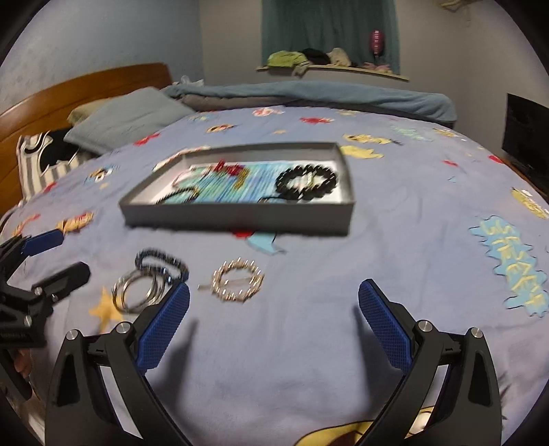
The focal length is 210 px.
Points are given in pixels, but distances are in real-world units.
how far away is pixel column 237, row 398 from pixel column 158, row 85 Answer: Measured in 3D, the distance from pixel column 158, row 85 to pixel column 237, row 398 is 195.9 cm.
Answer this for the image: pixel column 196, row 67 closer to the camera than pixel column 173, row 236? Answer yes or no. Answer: no
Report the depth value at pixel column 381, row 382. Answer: Looking through the camera, pixel column 381, row 382 is about 8.1 cm away.
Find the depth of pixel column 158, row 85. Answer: In this image, the depth of pixel column 158, row 85 is roughly 128.2 cm.
